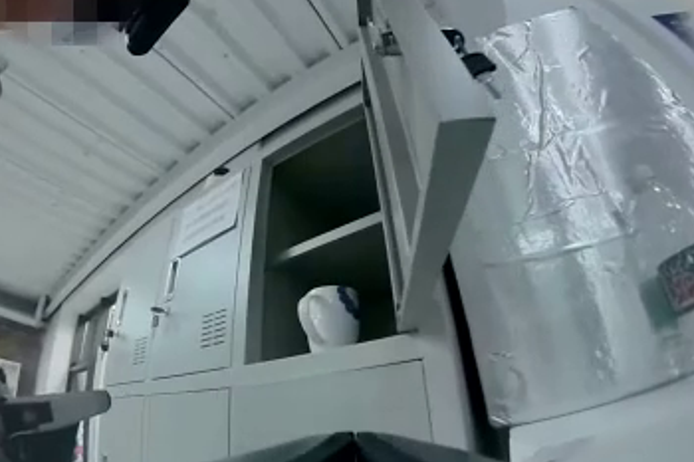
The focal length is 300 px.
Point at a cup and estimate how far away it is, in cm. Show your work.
Location: (328, 318)
Edge pixels: (300, 320), (358, 316)
Size in the image = √((358 - 300)² + (320 - 316)²) = 58 px
True size ≈ 7.6 cm
Depth = focal length · true size / size in the image = 300 · 7.6 / 58 = 39.3 cm
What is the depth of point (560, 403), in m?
0.271
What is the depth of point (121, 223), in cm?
195.3
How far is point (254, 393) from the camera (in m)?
0.382
